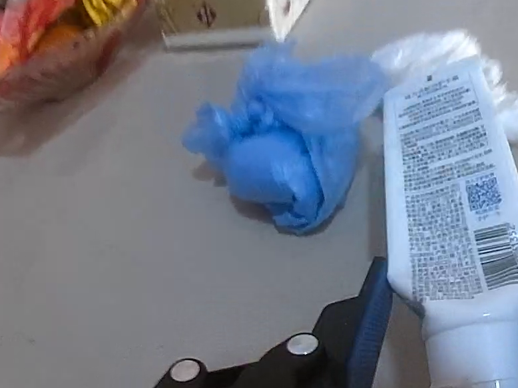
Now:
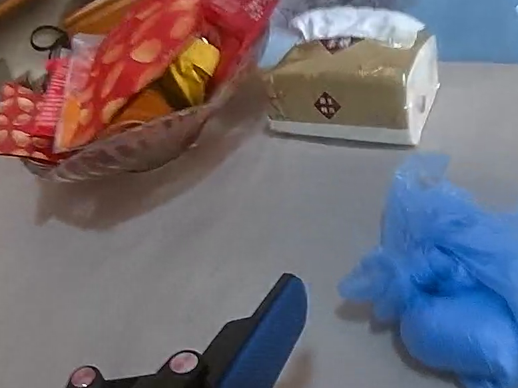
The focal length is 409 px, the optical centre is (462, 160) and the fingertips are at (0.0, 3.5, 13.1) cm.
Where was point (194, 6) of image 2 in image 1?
out of view
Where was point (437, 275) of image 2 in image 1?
[250, 120]
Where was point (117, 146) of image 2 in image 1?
[39, 70]
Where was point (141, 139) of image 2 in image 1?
[57, 61]
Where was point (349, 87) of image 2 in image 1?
out of view
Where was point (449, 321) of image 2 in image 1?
[249, 153]
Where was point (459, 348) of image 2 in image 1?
[255, 175]
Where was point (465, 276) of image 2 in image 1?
[272, 118]
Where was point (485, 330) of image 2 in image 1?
[278, 158]
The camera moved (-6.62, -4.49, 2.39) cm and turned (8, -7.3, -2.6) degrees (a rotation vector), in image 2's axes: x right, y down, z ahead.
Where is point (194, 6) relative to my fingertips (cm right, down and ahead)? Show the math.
Match in image 1: out of view, so can't triangulate
Estimated depth ≈ 22.5 cm
Right of the camera ≈ -18.8 cm
Down from the camera ≈ -10.7 cm
From the fingertips = (right, down, depth) - fingertips = (-18.8, -10.7, 22.5) - (0.0, 3.5, 13.1) = (-18.8, -14.2, 9.4) cm
Is that point where the fingertips would close? no
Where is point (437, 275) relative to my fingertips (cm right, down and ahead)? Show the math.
Match in image 1: (250, 120)
Lens distortion: too large to triangulate
Estimated depth ≈ 16.1 cm
Right of the camera ≈ -1.0 cm
Down from the camera ≈ 4.7 cm
From the fingertips = (right, down, depth) - fingertips = (-1.0, 4.7, 16.1) - (0.0, 3.5, 13.1) = (-1.0, 1.2, 3.0) cm
Is that point where the fingertips would close? no
